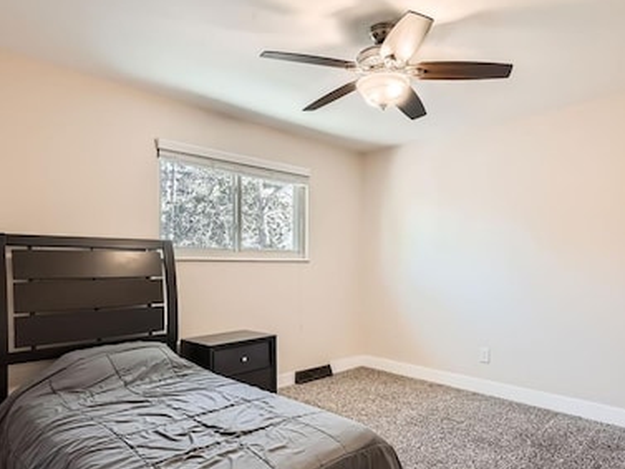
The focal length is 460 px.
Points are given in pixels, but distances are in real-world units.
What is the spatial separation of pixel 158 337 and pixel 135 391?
0.81m

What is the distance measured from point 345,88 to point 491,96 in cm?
137

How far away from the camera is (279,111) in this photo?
12.6ft

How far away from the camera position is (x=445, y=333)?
4.27 m

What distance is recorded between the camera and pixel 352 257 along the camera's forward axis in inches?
198

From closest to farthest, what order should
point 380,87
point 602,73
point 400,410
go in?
point 380,87 < point 602,73 < point 400,410

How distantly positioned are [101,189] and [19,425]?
161cm

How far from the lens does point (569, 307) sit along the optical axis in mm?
3439

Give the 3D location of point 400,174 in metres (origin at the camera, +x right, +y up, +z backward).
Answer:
(0.93, 0.61, -4.77)

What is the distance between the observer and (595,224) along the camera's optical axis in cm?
333

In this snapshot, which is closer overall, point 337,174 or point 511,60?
point 511,60

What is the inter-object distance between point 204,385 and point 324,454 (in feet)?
3.58

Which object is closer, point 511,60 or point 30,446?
point 30,446

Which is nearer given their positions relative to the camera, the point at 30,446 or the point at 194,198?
the point at 30,446

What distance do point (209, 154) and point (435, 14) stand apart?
84.7 inches

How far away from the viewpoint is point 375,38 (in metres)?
2.44

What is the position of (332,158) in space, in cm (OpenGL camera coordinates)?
(22, 78, -484)

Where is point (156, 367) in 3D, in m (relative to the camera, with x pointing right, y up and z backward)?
(-0.93, -0.81, -2.81)

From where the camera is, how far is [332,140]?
463 centimetres

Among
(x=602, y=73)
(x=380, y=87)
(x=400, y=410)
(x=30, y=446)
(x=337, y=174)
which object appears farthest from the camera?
(x=337, y=174)

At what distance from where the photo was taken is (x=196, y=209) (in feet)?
12.6

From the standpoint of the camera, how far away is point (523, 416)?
3299 millimetres

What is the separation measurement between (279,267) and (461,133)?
210cm
